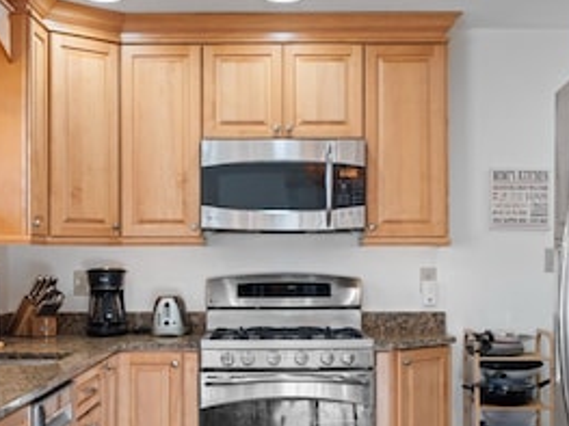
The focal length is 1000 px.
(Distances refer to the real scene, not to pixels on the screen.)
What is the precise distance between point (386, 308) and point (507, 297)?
1.95ft

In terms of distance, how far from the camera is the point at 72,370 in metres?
3.31

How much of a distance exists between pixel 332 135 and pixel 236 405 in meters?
1.33

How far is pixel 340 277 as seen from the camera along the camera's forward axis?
4.93m

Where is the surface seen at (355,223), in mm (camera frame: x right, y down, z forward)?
(325, 51, 4657)

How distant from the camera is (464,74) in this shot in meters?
5.08

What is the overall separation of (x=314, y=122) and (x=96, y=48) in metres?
1.07

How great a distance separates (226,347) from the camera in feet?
14.2

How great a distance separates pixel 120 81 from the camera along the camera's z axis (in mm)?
4670

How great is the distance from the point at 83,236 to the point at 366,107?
144cm

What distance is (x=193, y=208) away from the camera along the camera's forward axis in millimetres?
4674

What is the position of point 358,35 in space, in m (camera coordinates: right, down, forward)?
(0.34, -0.82, 4.69)

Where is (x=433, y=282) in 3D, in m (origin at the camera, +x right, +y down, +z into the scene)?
(0.73, 0.34, 5.01)

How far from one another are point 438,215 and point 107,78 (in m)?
1.66

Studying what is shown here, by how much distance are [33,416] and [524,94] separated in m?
3.21

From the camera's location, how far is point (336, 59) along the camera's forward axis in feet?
15.4

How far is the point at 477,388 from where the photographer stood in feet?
15.4

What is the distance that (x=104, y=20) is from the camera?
15.0ft
